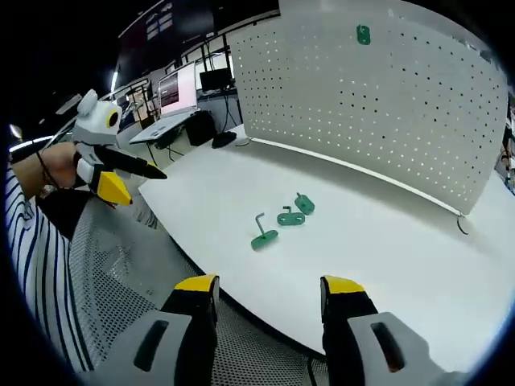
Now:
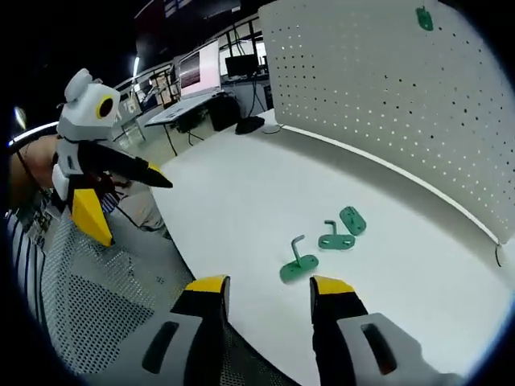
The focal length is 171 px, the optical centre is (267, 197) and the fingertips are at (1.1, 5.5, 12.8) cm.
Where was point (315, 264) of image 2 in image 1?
[275, 235]
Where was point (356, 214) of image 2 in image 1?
[307, 199]
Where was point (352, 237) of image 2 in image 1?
[302, 214]
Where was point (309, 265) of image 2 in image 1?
[271, 237]
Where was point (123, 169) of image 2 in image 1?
[127, 166]
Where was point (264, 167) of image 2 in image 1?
[236, 173]
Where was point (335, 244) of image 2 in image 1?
[290, 220]
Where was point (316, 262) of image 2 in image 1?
[276, 234]
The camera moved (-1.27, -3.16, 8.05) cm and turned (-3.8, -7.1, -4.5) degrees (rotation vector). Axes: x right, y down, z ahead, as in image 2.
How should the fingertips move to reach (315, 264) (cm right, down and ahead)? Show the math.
In image 1: (275, 235)
Lens distortion: too large to triangulate
Depth by eye ≈ 17.5 cm
Right of the camera ≈ 5.3 cm
Down from the camera ≈ 7.5 cm
From the fingertips = (right, down, depth) − fingertips = (5.3, 7.5, 17.5) − (1.1, 5.5, 12.8) = (4.2, 2.0, 4.7) cm
If I closed now, would that point be between the fingertips? no
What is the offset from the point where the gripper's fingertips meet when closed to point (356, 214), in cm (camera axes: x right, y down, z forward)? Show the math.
In image 1: (307, 199)
Lens distortion: too large to triangulate
Depth by eye ≈ 20.8 cm
Right of the camera ≈ 12.0 cm
Down from the camera ≈ 2.2 cm
From the fingertips = (right, down, depth) − fingertips = (12.0, 2.2, 20.8) − (1.1, 5.5, 12.8) = (10.9, -3.3, 8.0) cm
If I closed now, would that point be between the fingertips? no
